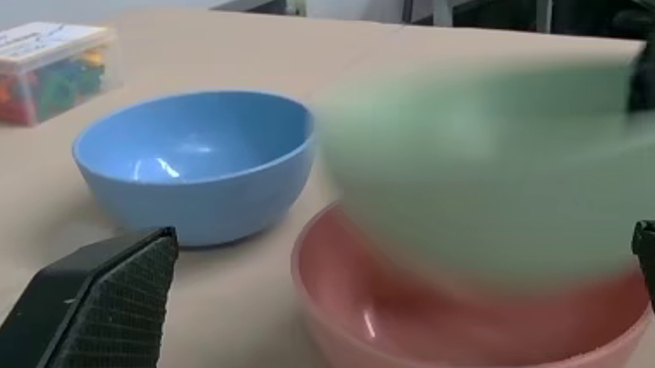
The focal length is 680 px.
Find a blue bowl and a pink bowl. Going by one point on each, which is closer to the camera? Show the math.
Blue bowl: at (212, 164), depth ≈ 44.2 cm
Pink bowl: at (384, 315), depth ≈ 29.6 cm
Depths: 29.6 < 44.2
Closer: pink bowl
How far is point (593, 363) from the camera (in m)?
0.20
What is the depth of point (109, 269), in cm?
8.0
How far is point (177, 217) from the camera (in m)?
0.35
